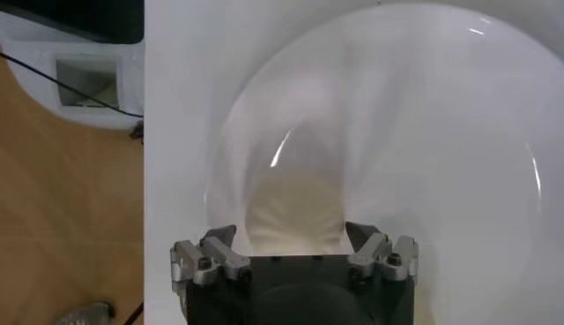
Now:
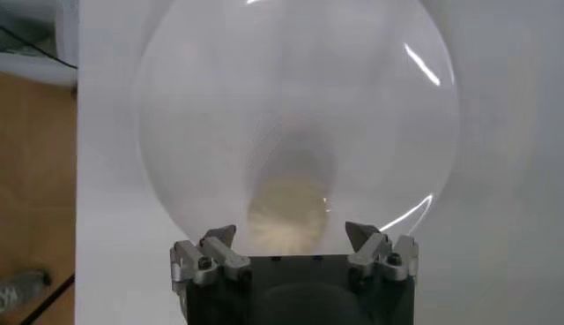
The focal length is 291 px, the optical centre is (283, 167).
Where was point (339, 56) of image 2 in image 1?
[438, 125]
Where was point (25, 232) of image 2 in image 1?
[93, 266]
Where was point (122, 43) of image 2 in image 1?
[187, 128]
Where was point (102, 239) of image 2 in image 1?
out of view
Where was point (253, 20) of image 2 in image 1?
[333, 93]
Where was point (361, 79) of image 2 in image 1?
[467, 150]
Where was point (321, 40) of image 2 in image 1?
[415, 107]
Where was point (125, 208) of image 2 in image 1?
hidden
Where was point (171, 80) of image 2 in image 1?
[242, 170]
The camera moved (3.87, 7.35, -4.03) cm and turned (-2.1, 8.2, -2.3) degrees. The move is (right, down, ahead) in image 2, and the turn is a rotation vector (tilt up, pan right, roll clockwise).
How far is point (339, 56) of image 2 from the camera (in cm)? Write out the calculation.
Same point in image 1: (438, 125)
Lens distortion: small
Without the rotation = (438, 125) rotated by (2.1, -8.2, 2.3) degrees = (390, 122)
Shift in y = 122 − 56 = 66 px
Pixels from centre = 122 − 167 = -45 px
Depth = (focal length × move down − pixels from centre × move ahead) / shift = (291 × 7.35 − (-45) × (-4.03)) / 66 = (2138.85 − 181.35) / 66 = 1957.5 / 66 = 29.7 cm
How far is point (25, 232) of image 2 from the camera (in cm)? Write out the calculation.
Same point in image 1: (93, 266)
Lens distortion: small
Without the rotation = (93, 266) rotated by (2.1, -8.2, 2.3) degrees = (26, 256)
Shift in y = 256 − 232 = 24 px
Pixels from centre = 256 − 167 = 89 px
Depth = (focal length × move down − pixels from centre × move ahead) / shift = (291 × 7.35 − 89 × (-4.03)) / 24 = (2138.85 − (-358.67)) / 24 = 2497.52 / 24 = 104.1 cm
